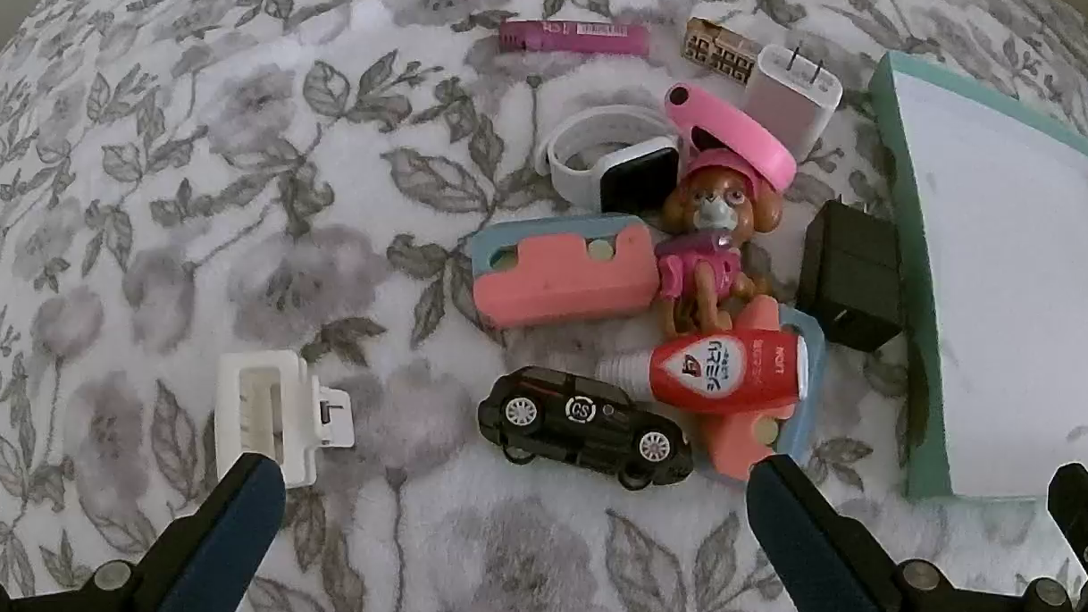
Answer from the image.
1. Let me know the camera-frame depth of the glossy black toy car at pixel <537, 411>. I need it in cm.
17.3 cm.
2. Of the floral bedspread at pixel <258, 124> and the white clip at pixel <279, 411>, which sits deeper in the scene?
The floral bedspread.
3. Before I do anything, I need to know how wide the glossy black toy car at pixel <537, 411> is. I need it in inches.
1.2 in.
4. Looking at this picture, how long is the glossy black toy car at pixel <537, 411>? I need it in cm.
7.1 cm.
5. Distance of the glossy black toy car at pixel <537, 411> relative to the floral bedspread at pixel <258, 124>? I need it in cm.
22.1 cm.
